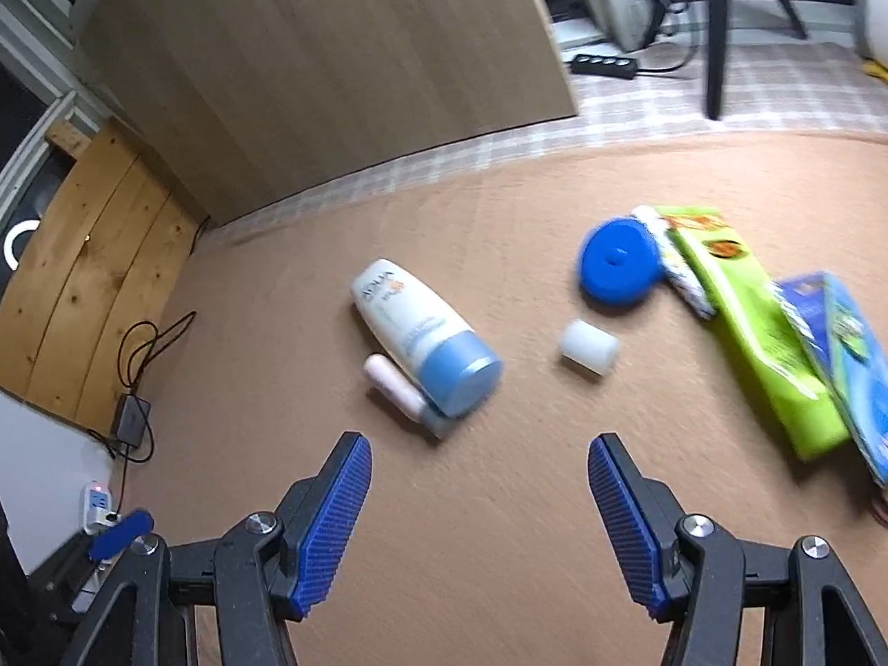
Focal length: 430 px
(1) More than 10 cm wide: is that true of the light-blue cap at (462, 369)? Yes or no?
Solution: no
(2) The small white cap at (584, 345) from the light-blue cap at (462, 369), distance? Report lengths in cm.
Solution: 6.4
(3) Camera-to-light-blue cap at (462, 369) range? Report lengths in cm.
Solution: 22.0
